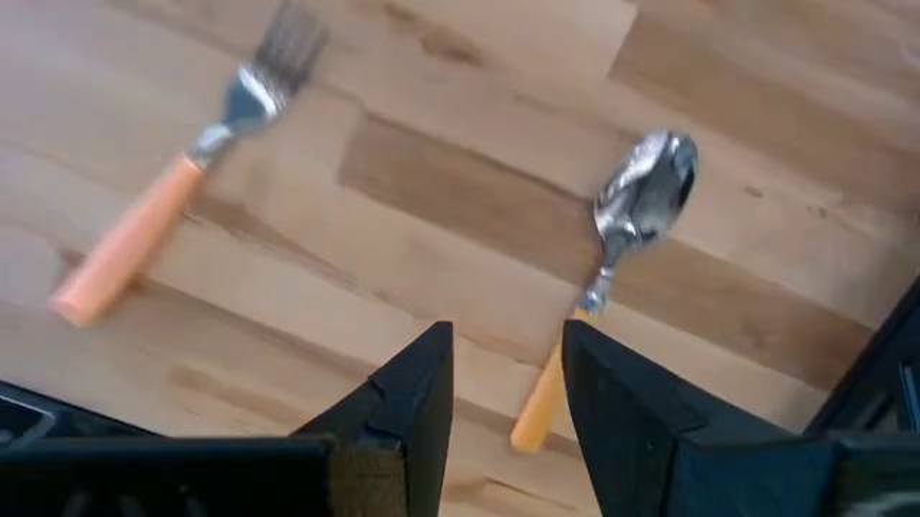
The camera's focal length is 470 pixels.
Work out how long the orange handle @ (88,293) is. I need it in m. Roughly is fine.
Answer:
around 0.11 m
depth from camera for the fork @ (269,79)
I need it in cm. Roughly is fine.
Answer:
around 22 cm
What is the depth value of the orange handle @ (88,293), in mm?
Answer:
around 240 mm
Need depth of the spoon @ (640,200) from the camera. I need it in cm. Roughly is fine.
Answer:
around 24 cm
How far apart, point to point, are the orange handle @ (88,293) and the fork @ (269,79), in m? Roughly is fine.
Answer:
around 0.15 m
